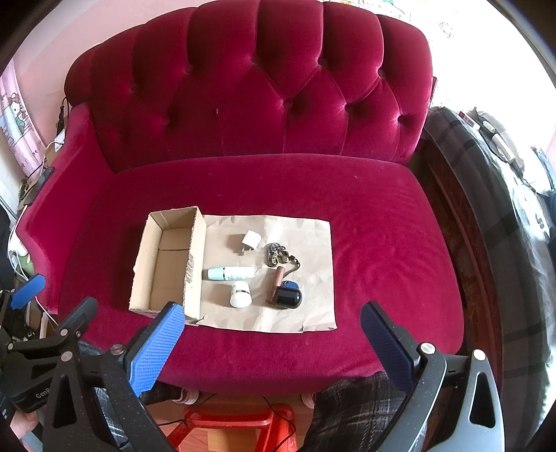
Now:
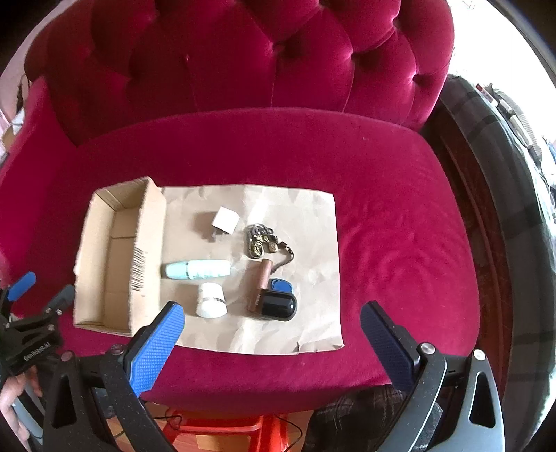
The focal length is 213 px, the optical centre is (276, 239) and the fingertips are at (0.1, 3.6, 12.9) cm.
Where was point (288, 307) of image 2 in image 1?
[295, 298]
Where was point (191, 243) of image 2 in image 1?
[225, 256]
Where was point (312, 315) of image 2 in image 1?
[313, 307]
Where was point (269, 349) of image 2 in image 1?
[282, 329]
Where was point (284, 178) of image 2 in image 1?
[294, 211]
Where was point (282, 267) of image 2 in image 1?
[291, 273]
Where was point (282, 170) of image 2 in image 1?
[292, 204]
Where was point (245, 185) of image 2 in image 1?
[265, 215]
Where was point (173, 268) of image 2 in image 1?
[213, 271]
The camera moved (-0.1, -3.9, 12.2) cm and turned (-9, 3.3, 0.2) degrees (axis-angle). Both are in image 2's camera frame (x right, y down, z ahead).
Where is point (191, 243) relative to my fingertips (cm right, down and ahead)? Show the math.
Match in image 1: (225, 256)
Lens distortion: too large to triangulate
Estimated depth ≈ 29.5 cm
Right of the camera ≈ -12.4 cm
Down from the camera ≈ 0.6 cm
From the fingertips = (right, down, depth) - fingertips = (-12.4, 0.6, 29.5) - (0.1, 3.6, 12.9) = (-12.5, -3.0, 16.6) cm
Between the fingers? no
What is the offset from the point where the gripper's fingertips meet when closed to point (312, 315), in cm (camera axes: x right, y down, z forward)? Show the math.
Match in image 1: (313, 307)
Lens distortion: small
With the camera's turn undone = (313, 307) rotated by (9, -3.3, -0.2) degrees = (300, 271)
Disparity in y = 271 - 315 = -44 px
Pixels from centre = 271 - 239 = 32 px
Depth = (focal length * move down - pixels from centre * move ahead) / disparity = (213 * (-3.9) - 32 * 12.2) / (-44) = (-830.7 - 390.4) / (-44) = -1221.1 / (-44) = 27.8 cm
Right of the camera ≈ 5.0 cm
Down from the camera ≈ 10.5 cm
From the fingertips = (right, down, depth) - fingertips = (5.0, 10.5, 27.8) - (0.1, 3.6, 12.9) = (4.9, 6.9, 14.9) cm
Between the fingers? no
